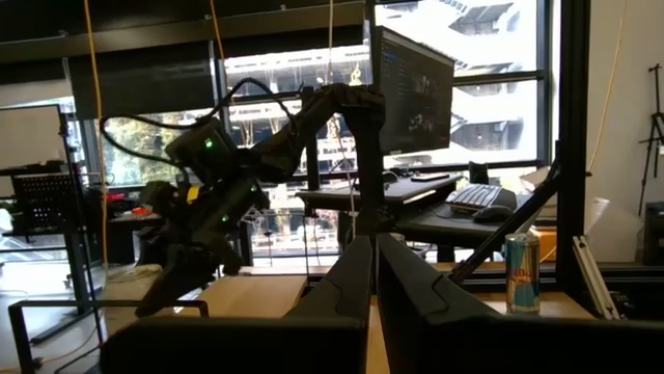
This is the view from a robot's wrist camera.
**point 11,161 further from lens than point 71,94**
no

**Where along the depth axis is point 177,152, counting from the camera in metres? Use a full sentence.**
As far as I can tell, point 177,152 is 0.40 m from the camera.

**Compared with point 94,282, is point 568,33 closer to the camera?**
yes

**If I'm looking through this camera, how far away is point 492,137 in metres? Use a full sentence.**
Along the camera's viewing axis, point 492,137 is 3.30 m out.

**Please give distance of point 24,148 from point 71,94. (in metres) Use a full sentence.**
distance from point 24,148 to point 71,94 is roughly 0.86 m

**Estimate the camera's range to point 24,148. (in metres) Use a full sentence.**
The scene depth at point 24,148 is 2.55 m.

